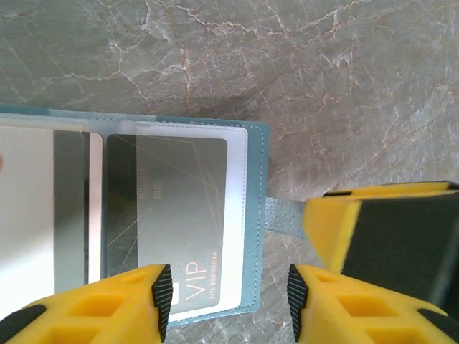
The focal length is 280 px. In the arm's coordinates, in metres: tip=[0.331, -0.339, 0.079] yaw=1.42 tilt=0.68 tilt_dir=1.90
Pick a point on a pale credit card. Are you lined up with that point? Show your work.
Pale credit card: pixel (29, 208)
Spot straight below the gripper: (173, 236)
Gap right in the picture ≈ -0.054 m
Gap up in the picture ≈ 0.020 m
Picture right, in the arm's axes = (cos(yaw), sin(yaw)) = (cos(1.42), sin(1.42)) = (0.150, 0.989)
Picture up, in the arm's axes = (-sin(yaw), cos(yaw)) = (-0.989, 0.150)
Move = gap right · picture right + gap up · picture up = -0.054 · (0.150, 0.989) + 0.020 · (-0.989, 0.150) = (-0.028, -0.050) m
Target = tip + move = (0.331, -0.339) + (-0.028, -0.050) = (0.303, -0.389) m
Length of the move = √((-0.028)² + (-0.050)²) = 0.057 m
Lined up (within 0.02 m)? 0.057 ≥ 0.02, so no
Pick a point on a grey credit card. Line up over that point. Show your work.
Grey credit card: pixel (173, 216)
Spot straight below the gripper: (173, 236)
Gap right in the picture ≈ 0.001 m
Gap up in the picture ≈ 0.009 m
Picture right, in the arm's axes = (cos(yaw), sin(yaw)) = (cos(1.42), sin(1.42)) = (0.150, 0.989)
Picture up, in the arm's axes = (-sin(yaw), cos(yaw)) = (-0.989, 0.150)
Move = gap right · picture right + gap up · picture up = 0.001 · (0.150, 0.989) + 0.009 · (-0.989, 0.150) = (-0.009, 0.002) m
Target = tip + move = (0.331, -0.339) + (-0.009, 0.002) = (0.322, -0.337) m
Length of the move = √((-0.009)² + 0.002²) = 0.009 m
Lined up to begin with (within 0.02 m)? 0.009 < 0.02, so yes
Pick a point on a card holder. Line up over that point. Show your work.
Card holder: pixel (257, 216)
Spot straight below the gripper: (173, 236)
Gap right in the picture ≈ 0.045 m
Gap up in the picture ≈ 0.002 m
Picture right, in the arm's axes = (cos(yaw), sin(yaw)) = (cos(1.42), sin(1.42)) = (0.150, 0.989)
Picture up, in the arm's axes = (-sin(yaw), cos(yaw)) = (-0.989, 0.150)
Move = gap right · picture right + gap up · picture up = 0.045 · (0.150, 0.989) + 0.002 · (-0.989, 0.150) = (0.005, 0.045) m
Target = tip + move = (0.331, -0.339) + (0.005, 0.045) = (0.336, -0.294) m
Length of the move = √(0.005² + 0.045²) = 0.045 m
Lined up to begin with (within 0.02 m)? 0.045 ≥ 0.02, so no
